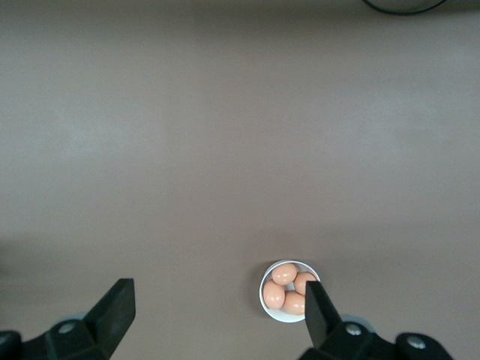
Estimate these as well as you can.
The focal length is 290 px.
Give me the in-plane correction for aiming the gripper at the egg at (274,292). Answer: 7.4 cm to the right; 18.9 cm down
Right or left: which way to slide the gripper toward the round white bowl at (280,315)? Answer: right
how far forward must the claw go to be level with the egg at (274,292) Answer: 35.2 cm
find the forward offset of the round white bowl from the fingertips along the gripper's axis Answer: 35.2 cm
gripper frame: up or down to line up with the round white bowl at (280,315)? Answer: down
